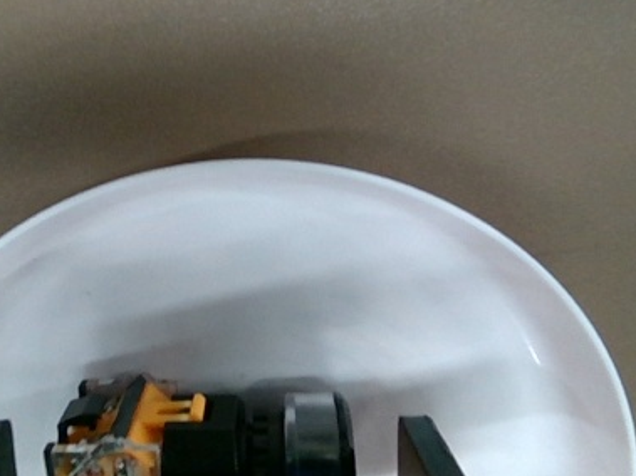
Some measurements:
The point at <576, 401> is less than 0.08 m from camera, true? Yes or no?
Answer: No.
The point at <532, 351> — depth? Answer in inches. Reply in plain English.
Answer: The point at <532, 351> is at a depth of 6.8 in.
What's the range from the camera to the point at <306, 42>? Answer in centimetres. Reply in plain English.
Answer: Seen from the camera, the point at <306, 42> lies at a depth of 14.5 cm.
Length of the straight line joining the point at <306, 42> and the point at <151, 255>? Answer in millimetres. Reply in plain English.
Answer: The distance of the point at <306, 42> from the point at <151, 255> is about 61 mm.
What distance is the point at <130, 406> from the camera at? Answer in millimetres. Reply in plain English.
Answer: The z-distance from the camera to the point at <130, 406> is 155 mm.
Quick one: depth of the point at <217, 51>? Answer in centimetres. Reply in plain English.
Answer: The point at <217, 51> sits 14.3 cm from the camera.
